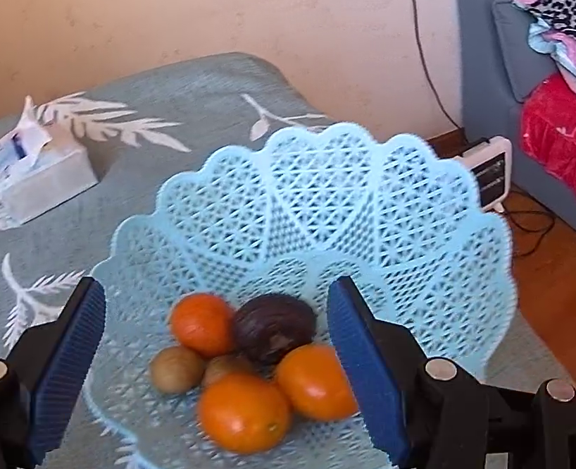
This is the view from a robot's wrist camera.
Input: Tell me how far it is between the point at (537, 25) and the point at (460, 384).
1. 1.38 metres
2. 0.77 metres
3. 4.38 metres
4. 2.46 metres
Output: 1.
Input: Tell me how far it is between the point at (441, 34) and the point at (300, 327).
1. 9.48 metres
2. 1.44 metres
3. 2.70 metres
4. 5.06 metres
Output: 2.
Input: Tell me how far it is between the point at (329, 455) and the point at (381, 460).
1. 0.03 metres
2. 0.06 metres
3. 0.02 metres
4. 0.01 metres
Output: 1.
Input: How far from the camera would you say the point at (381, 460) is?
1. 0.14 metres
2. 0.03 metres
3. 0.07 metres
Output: 1.
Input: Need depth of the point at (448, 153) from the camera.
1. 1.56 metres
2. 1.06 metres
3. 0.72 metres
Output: 1.
